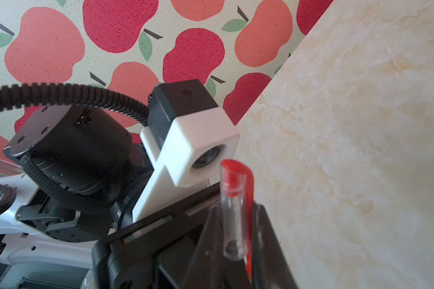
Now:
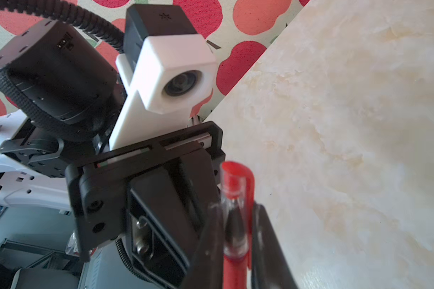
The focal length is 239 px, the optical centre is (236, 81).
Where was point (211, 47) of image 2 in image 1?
[215, 81]
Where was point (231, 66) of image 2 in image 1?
[236, 98]
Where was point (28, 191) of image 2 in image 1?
[33, 248]
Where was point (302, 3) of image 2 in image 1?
[304, 32]
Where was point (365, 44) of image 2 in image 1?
[368, 77]
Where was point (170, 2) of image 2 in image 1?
[173, 42]
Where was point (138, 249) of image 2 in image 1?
out of view
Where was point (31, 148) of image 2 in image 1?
moved
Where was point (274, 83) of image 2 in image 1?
[279, 117]
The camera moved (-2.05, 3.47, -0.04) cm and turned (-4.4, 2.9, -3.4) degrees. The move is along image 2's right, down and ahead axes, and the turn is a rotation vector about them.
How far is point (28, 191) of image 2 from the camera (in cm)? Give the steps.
Same point in image 1: (33, 248)
Lens distortion: small, but non-square pixels can throw off triangulation
Depth by eye ≈ 35.6 cm
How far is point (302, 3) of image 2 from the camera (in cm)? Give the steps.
Same point in image 1: (304, 32)
Lens distortion: small, but non-square pixels can throw off triangulation
Depth by eye ≈ 68.2 cm
